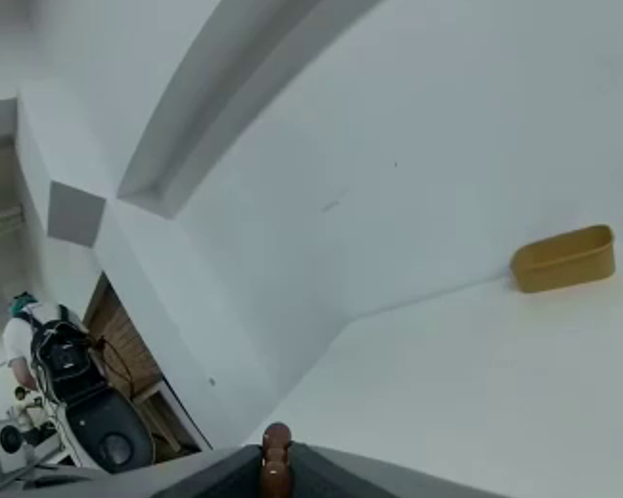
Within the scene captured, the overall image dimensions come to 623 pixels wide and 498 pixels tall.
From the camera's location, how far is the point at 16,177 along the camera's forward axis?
1995 millimetres

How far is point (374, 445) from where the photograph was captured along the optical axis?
0.938 ft

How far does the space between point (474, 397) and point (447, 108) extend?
487mm

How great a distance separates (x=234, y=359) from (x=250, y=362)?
6.5 centimetres

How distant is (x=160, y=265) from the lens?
0.917m

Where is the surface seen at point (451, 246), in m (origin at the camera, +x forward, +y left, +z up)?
(0.576, -0.286, 0.012)

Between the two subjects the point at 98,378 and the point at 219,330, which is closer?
the point at 219,330

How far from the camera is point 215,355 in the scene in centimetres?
92.0

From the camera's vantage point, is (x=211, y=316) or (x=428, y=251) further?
(x=211, y=316)

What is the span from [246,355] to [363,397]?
2.327 feet

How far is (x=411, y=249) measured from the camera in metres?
0.623

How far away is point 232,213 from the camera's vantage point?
0.851 meters

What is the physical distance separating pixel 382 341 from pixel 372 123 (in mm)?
439

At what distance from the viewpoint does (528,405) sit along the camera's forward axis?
0.233m

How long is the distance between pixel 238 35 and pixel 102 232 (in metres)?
0.875

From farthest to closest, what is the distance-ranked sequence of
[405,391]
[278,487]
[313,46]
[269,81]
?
1. [269,81]
2. [313,46]
3. [405,391]
4. [278,487]

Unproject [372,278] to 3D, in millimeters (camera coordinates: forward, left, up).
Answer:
(688, -147, -69)

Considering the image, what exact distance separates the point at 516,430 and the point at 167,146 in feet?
3.384

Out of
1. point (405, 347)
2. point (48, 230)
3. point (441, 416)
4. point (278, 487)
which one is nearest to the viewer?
point (278, 487)

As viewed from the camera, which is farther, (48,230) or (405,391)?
(48,230)

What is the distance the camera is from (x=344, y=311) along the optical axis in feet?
2.473

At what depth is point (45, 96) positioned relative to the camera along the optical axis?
827 mm

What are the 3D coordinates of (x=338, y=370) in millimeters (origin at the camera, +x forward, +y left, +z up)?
(512, -55, -227)
